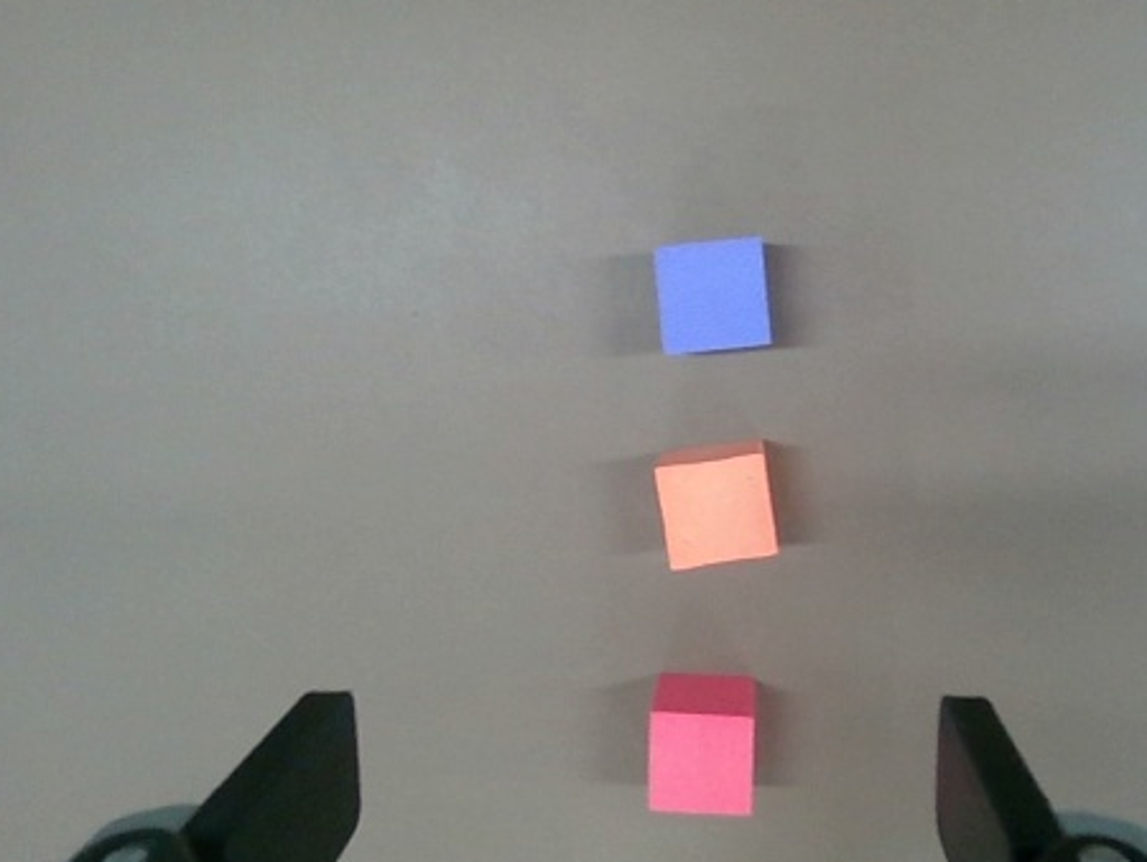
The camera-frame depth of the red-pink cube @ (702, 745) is 57.5 centimetres.
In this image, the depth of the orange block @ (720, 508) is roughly 54.4 centimetres.
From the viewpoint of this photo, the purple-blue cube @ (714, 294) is 55.2 centimetres away.
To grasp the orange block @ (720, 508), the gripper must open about 6.2 centimetres.
